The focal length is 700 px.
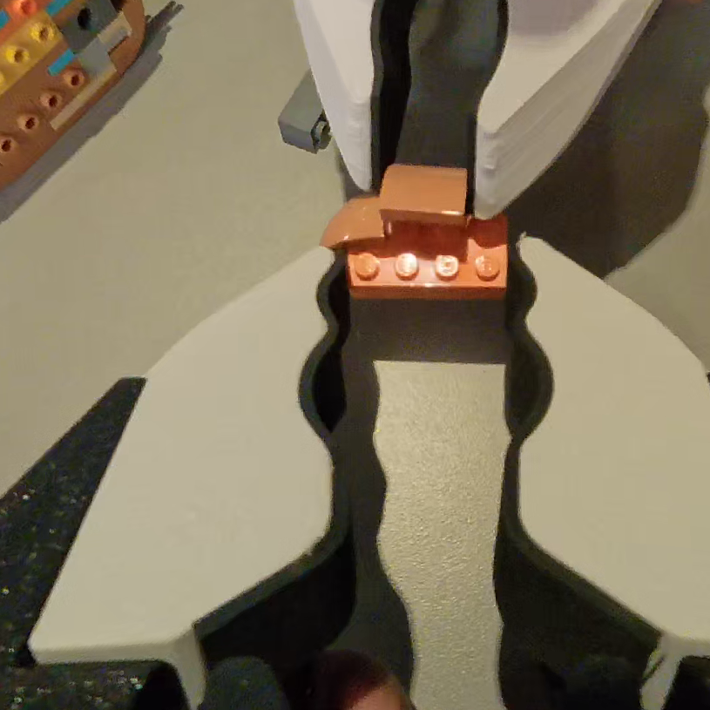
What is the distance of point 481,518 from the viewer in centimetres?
15.2

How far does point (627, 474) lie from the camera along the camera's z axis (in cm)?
7.7

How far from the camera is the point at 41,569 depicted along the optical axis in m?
0.075

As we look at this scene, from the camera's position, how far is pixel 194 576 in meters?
0.072

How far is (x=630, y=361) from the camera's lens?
93 millimetres

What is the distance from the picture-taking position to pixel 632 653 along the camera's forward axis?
0.064 m
